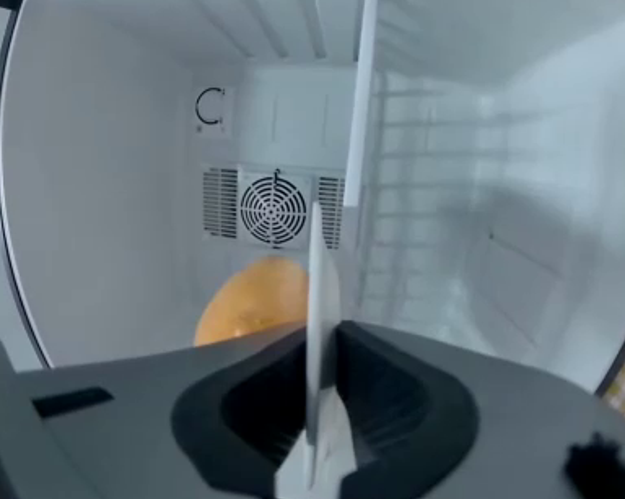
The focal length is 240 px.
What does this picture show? A gripper's camera looks into a mostly empty white compartment, like the inside of a fridge or freezer, with vents on the back wall and a rounded orange-yellow object near the bottom.
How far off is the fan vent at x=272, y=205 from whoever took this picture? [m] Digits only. 0.287
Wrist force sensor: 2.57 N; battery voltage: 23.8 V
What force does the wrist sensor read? 2.57 N
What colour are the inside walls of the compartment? White
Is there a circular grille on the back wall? Yes, there is.
